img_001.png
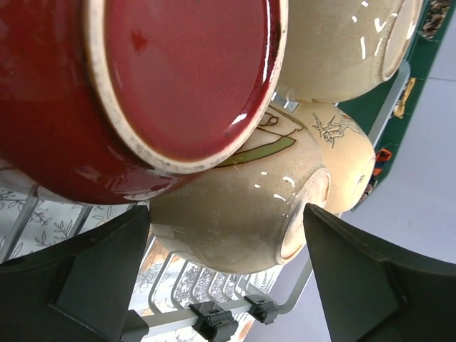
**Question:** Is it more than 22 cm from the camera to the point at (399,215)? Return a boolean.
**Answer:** true

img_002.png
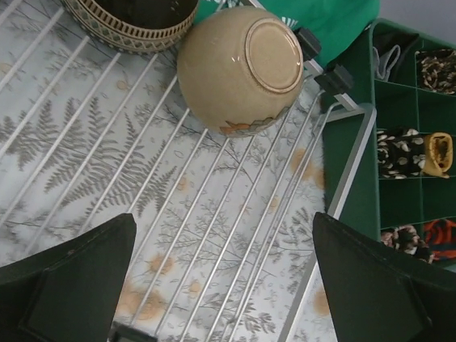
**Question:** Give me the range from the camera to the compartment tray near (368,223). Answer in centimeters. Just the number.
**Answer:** 34.9

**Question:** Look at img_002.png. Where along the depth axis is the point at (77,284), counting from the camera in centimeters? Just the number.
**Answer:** 9.1

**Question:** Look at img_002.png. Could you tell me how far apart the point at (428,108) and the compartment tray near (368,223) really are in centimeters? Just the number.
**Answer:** 26.2

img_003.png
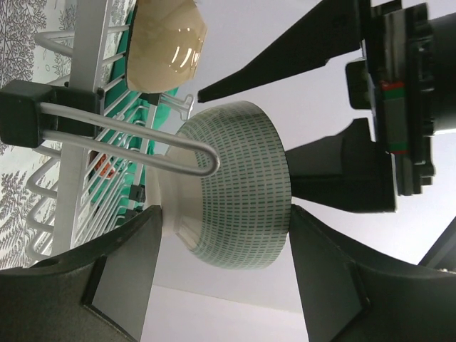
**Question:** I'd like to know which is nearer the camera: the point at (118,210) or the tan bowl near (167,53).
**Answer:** tan bowl near (167,53)

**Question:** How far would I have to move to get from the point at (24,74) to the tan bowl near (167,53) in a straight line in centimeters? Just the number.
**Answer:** 10.8

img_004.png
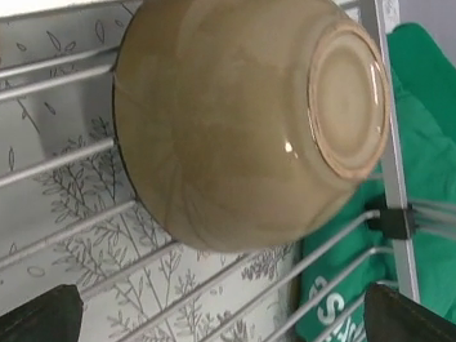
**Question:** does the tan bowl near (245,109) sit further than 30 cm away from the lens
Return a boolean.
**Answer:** false

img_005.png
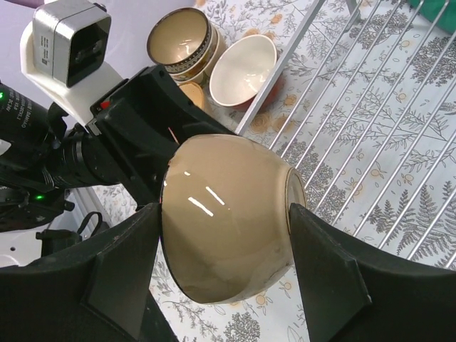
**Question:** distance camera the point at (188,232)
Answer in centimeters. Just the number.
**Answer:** 14.0

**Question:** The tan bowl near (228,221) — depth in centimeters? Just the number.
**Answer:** 13.8

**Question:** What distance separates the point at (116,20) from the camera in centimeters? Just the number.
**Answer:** 62.1

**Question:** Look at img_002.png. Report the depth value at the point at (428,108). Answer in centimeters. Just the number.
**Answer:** 49.0

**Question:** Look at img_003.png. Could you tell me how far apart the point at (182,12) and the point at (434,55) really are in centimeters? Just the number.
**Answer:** 19.5

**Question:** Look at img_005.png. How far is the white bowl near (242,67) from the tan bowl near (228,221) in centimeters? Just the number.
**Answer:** 37.0

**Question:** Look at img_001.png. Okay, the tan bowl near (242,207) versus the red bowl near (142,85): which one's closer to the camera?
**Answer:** red bowl

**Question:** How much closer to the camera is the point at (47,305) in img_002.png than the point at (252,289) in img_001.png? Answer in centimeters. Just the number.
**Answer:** 22.5

